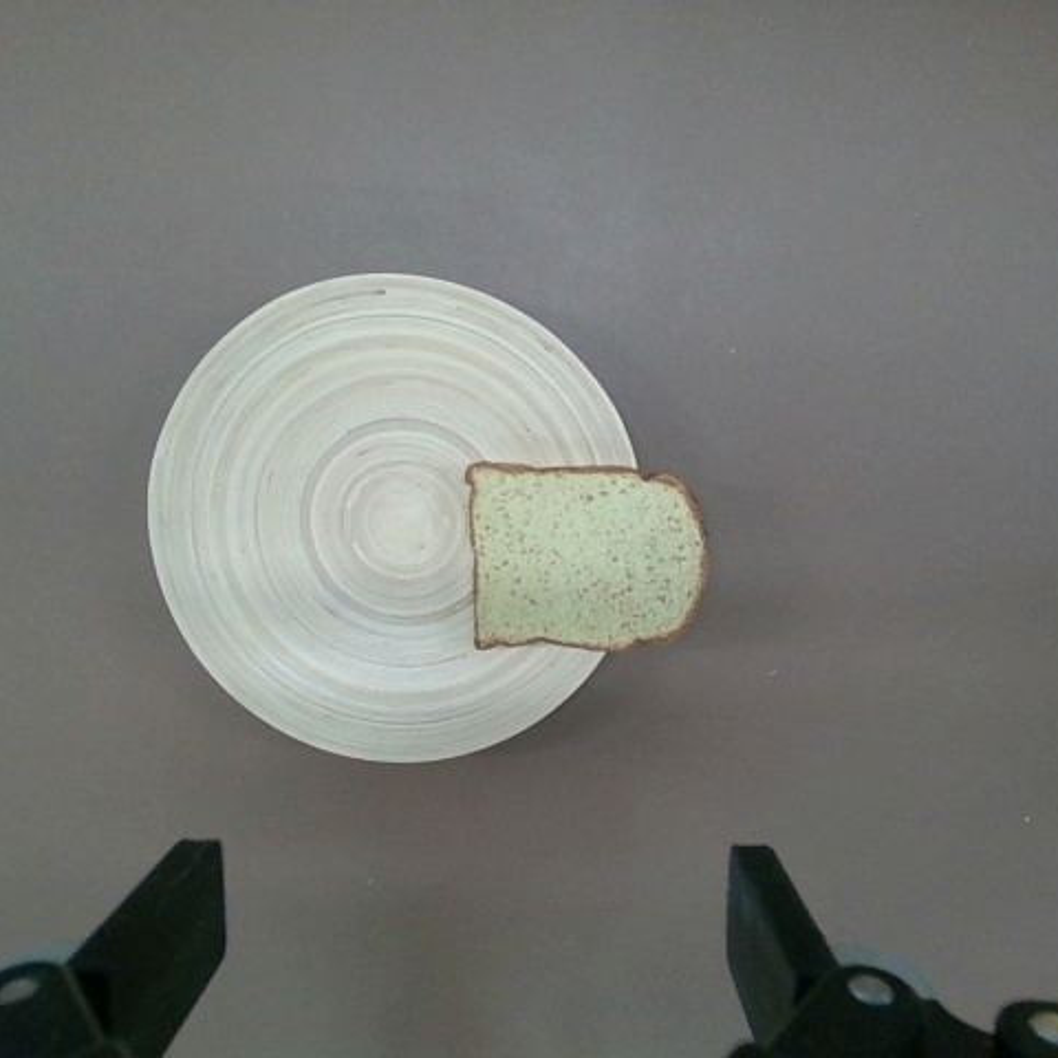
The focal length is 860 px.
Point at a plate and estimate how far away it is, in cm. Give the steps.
Position in the image: (351, 516)
Endpoints: (343, 754), (424, 278)
Size in pixels = sqrt((424 - 343)**2 + (754 - 278)**2) = 483 px
Actual size ~ 30.2 cm
Depth = focal length * actual size / size in pixels = 860 * 30.2 / 483 = 53.8 cm
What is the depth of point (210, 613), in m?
0.54
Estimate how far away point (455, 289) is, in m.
0.49
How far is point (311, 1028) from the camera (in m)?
0.61
